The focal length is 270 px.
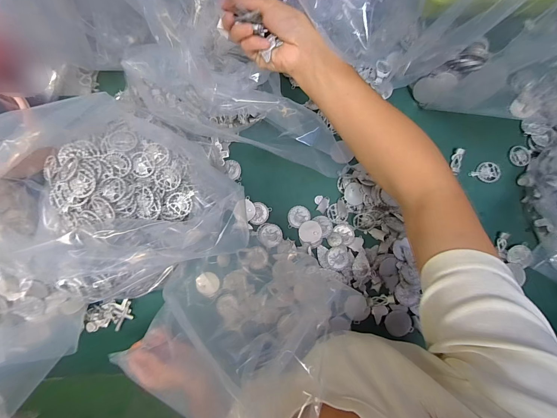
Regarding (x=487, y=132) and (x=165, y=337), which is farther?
(x=487, y=132)

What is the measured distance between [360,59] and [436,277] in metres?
0.392

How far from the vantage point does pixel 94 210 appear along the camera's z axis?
342mm

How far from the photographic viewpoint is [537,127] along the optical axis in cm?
46.0

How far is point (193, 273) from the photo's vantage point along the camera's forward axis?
45.3 cm

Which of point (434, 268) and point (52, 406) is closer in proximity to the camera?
point (434, 268)

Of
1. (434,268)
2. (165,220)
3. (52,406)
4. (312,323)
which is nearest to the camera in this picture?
(434,268)

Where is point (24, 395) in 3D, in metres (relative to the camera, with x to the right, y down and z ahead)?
(-0.345, 0.253, 0.365)

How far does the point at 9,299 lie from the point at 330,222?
1.649 ft

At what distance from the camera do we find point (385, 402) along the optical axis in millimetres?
220

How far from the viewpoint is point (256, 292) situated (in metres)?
0.440

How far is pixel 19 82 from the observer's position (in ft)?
1.461

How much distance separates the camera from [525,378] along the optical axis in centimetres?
17.7

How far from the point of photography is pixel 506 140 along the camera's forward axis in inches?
18.20

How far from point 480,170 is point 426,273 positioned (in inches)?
12.42

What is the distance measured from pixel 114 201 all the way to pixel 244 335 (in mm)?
274

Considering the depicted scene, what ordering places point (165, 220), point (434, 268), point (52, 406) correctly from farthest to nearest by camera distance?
1. point (52, 406)
2. point (165, 220)
3. point (434, 268)

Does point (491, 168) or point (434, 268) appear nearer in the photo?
point (434, 268)

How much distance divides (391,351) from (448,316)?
2.45 inches

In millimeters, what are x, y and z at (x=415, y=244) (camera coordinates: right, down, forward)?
(152, 39, 302)

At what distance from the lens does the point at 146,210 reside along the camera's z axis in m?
0.368

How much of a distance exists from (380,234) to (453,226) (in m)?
0.188

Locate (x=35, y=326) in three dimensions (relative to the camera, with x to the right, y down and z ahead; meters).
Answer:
(-0.376, 0.182, 0.417)
